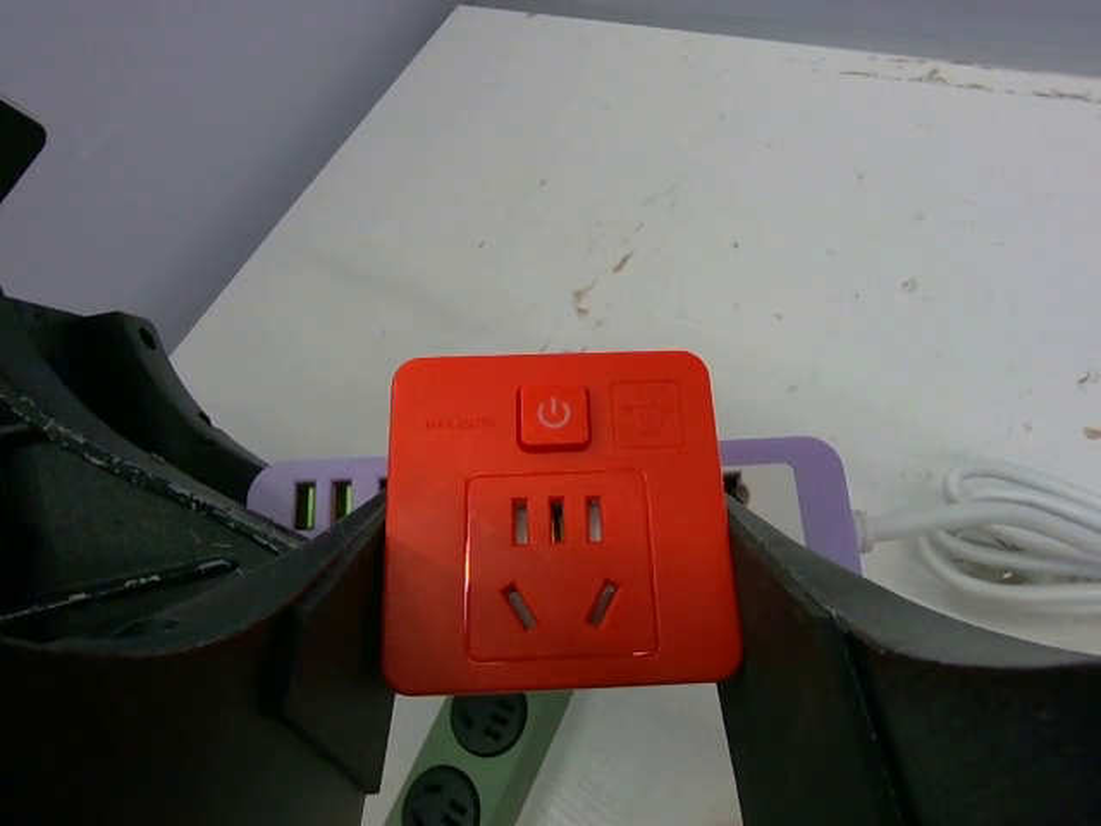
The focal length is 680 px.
Which side of centre, right or left, is the only one the purple socket strip is absent from?
Answer:
left
Were the red cube adapter and the purple socket strip swapped, would the camera then see the purple socket strip to the left or right of the red cube adapter?
Answer:
left
If someone denied that the purple socket strip is farther from the camera than the red cube adapter, would they be wrong or right?
Answer:
wrong
